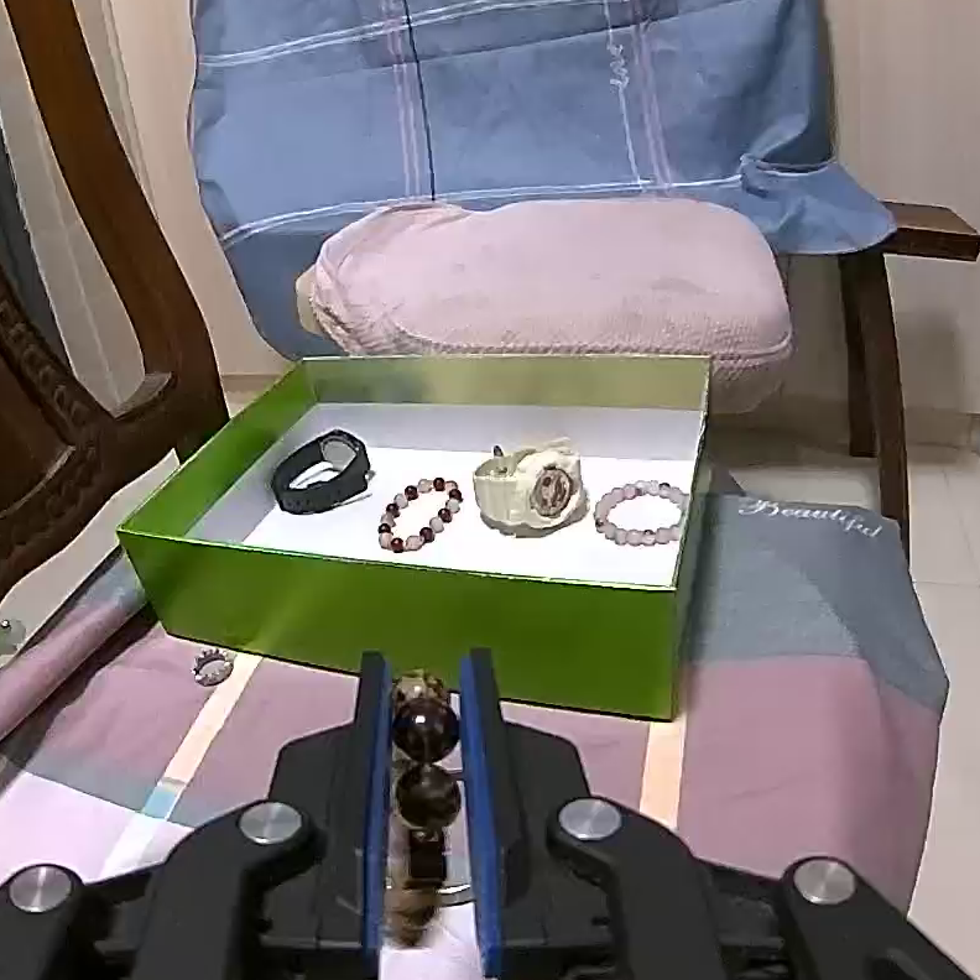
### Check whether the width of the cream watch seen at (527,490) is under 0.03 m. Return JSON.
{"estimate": false}

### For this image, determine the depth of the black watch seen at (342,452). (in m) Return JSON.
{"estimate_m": 0.506}

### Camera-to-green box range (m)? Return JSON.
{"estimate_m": 0.289}

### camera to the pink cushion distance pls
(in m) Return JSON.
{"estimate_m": 0.566}

